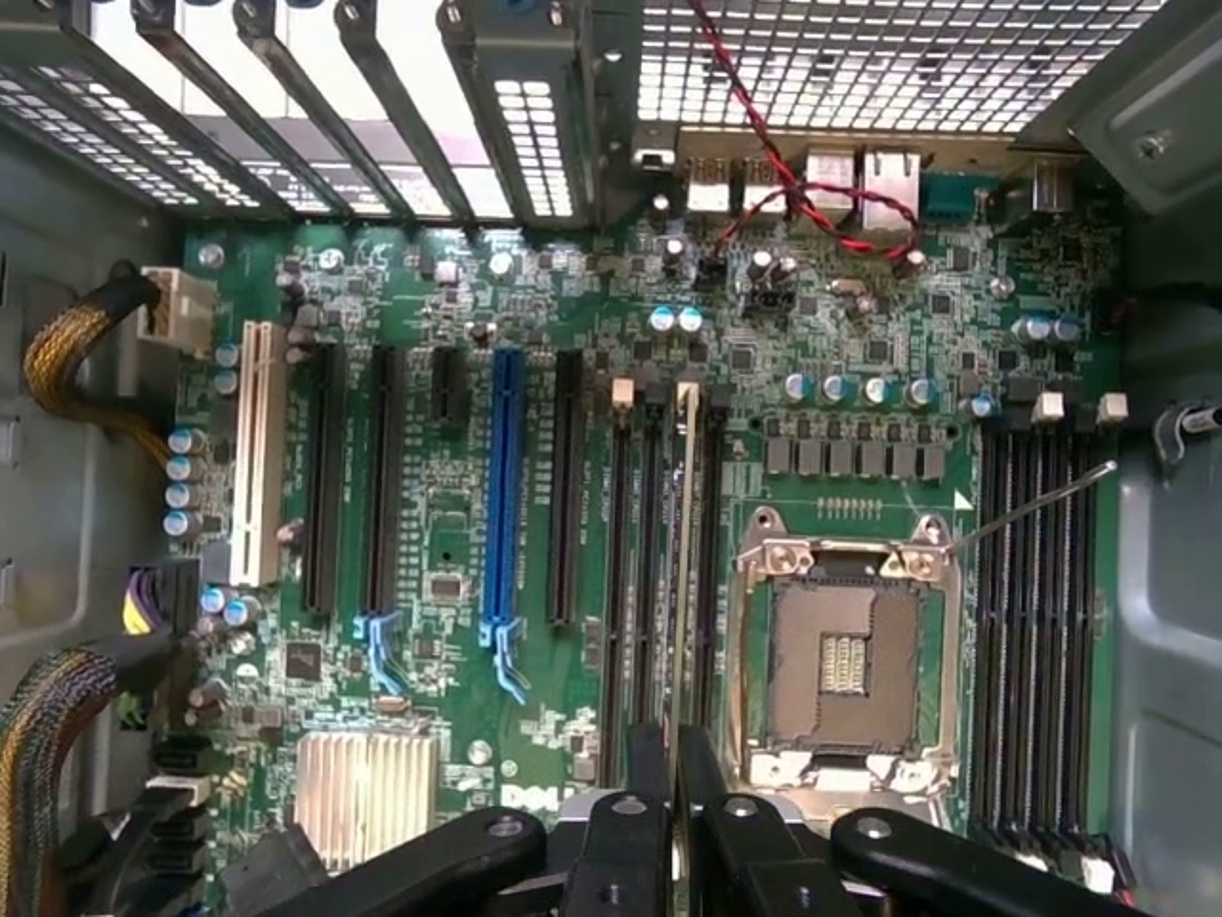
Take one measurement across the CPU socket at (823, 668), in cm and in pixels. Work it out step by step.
True size ≈ 7.8 cm
Edge pixels: (727, 665), (958, 673)
Apparent size = √((958 − 727)² + (673 − 665)²) = 231 px
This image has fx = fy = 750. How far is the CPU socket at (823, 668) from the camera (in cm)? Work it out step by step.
Distance from the camera = focal length × true size ÷ apparent size = 750 × 7.8 ÷ 231 = 25.3 cm
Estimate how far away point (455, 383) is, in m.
0.25
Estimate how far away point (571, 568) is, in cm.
24.8
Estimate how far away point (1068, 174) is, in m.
0.23
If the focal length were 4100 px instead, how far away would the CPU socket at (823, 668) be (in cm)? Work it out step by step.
Distance from the camera = focal length × true size ÷ apparent size = 4100 × 7.8 ÷ 231 = 138.4 cm
